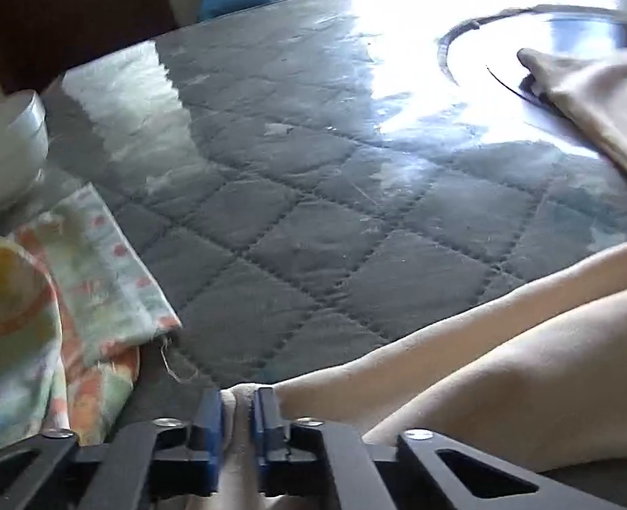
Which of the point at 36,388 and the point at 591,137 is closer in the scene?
the point at 36,388

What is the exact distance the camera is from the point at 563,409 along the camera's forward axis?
12.9 cm

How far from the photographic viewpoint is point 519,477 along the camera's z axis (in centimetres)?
7.8

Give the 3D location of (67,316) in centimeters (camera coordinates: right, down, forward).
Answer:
(-12.3, 3.1, 23.1)

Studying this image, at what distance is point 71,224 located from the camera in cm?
29.6

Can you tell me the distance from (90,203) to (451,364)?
0.255 m

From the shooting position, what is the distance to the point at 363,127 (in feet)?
1.034

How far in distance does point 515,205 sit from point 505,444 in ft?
0.445

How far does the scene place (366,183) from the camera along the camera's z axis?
269 mm

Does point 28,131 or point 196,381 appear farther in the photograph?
point 28,131

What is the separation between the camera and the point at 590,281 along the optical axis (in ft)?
0.568

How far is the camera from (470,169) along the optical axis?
26.2cm

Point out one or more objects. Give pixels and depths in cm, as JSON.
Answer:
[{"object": "grey quilted table", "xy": [335, 224], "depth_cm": 24.9}]

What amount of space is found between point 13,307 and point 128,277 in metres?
0.062

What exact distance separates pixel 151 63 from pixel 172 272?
38.5 centimetres

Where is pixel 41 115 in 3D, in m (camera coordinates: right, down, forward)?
(-0.211, -0.114, 0.345)

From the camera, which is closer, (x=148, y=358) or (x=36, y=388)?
(x=36, y=388)

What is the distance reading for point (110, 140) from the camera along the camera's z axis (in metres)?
0.395
